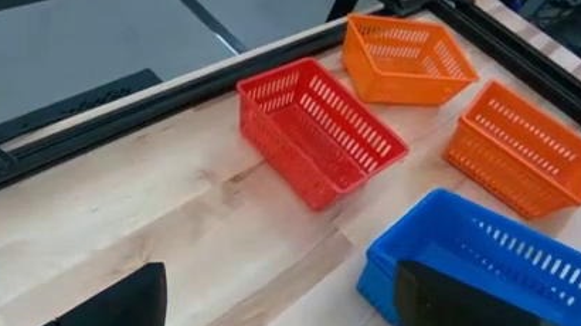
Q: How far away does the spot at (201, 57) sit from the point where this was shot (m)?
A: The depth is 1.888 metres.
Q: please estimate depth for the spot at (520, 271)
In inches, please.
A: It's about 17.1 inches away.
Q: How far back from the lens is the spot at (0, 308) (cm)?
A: Around 30.3 centimetres.
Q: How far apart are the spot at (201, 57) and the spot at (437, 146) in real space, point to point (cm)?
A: They're about 146.1 centimetres apart.
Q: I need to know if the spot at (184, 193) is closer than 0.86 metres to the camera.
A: Yes.
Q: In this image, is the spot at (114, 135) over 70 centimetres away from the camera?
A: No.
